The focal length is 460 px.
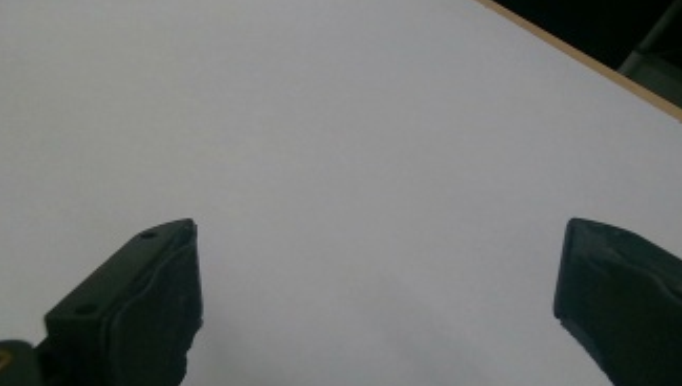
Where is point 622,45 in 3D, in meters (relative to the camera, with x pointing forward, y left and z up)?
(1.572, -0.955, 0.501)

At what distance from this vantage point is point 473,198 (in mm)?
230

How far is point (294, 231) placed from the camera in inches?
7.19

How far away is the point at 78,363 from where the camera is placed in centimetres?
5.9

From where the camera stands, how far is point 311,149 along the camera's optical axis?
223 millimetres

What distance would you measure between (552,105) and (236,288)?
0.899 ft

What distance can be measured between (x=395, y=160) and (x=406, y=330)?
98mm

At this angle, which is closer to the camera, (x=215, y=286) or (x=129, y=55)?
(x=215, y=286)

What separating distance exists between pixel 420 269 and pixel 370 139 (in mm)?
83

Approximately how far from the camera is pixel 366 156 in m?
0.230

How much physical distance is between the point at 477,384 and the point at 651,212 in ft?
0.592

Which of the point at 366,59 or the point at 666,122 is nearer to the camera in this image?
the point at 366,59

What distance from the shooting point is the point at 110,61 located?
23.1 centimetres

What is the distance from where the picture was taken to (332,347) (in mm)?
151

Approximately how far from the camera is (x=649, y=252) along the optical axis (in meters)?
0.079

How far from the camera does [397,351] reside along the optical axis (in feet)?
0.513

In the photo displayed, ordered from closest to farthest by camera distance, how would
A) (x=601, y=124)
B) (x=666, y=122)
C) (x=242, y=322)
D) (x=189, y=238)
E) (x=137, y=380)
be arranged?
(x=137, y=380), (x=189, y=238), (x=242, y=322), (x=601, y=124), (x=666, y=122)

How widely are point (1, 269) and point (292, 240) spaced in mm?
96

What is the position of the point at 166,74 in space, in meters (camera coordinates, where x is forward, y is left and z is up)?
(0.236, 0.089, 0.061)

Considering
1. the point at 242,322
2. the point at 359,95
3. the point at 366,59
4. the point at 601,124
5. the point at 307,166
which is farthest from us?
the point at 601,124

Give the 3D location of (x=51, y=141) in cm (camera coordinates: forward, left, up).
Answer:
(18.3, 11.7, 2.1)

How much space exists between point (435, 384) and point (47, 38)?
24.3 centimetres
